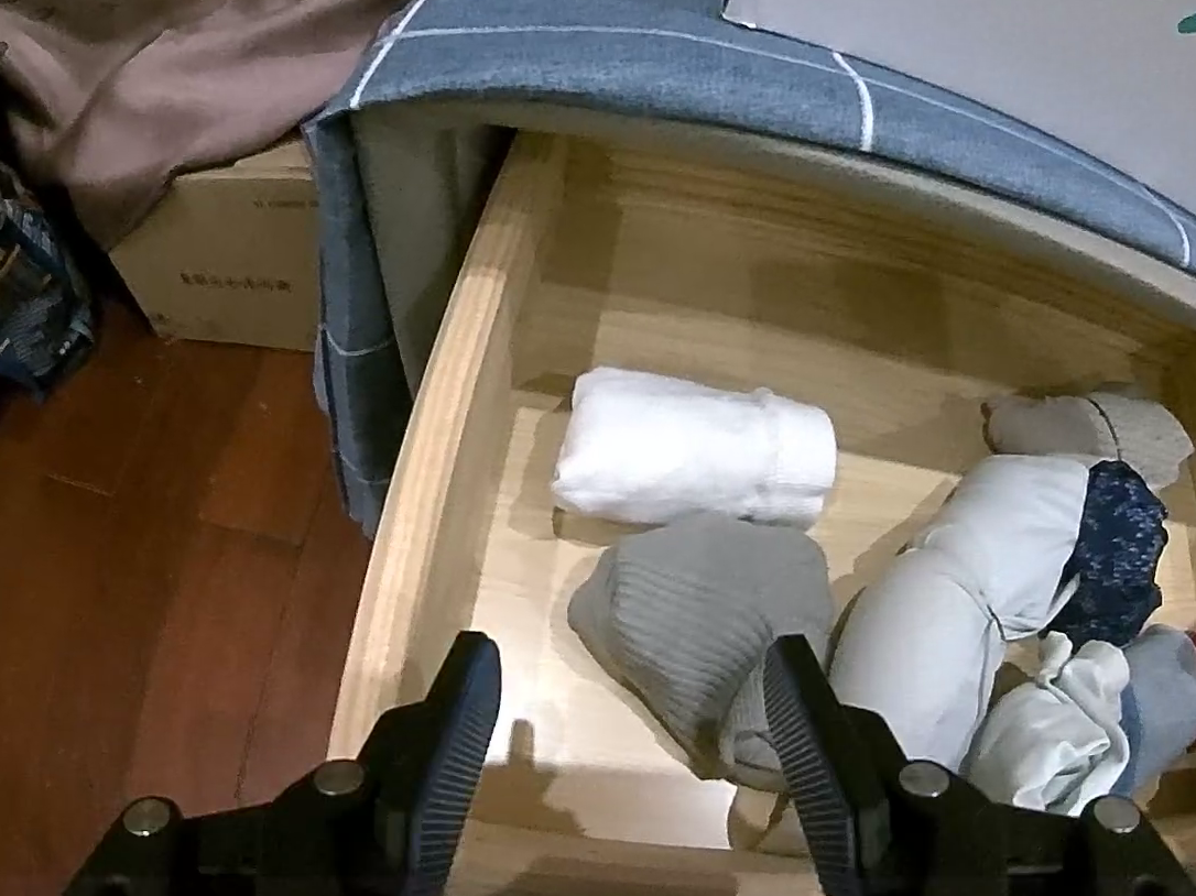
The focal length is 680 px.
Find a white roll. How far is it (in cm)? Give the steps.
Location: (697, 461)
Edges: (564, 438), (835, 476)
Apparent span = sqrt((835 - 564)^2 + (476 - 438)^2) = 274 px
Actual span: about 8.8 cm
Depth = focal length * actual span / apparent span = 680 * 8.8 / 274 = 21.8 cm
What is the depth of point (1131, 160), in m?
0.174
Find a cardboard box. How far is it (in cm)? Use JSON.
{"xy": [235, 269], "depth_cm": 49.6}
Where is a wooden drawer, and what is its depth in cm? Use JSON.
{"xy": [466, 412], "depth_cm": 18.1}
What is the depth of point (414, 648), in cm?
15.5
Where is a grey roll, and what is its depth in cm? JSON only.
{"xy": [708, 632], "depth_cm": 19.2}
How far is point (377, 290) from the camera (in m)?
0.216
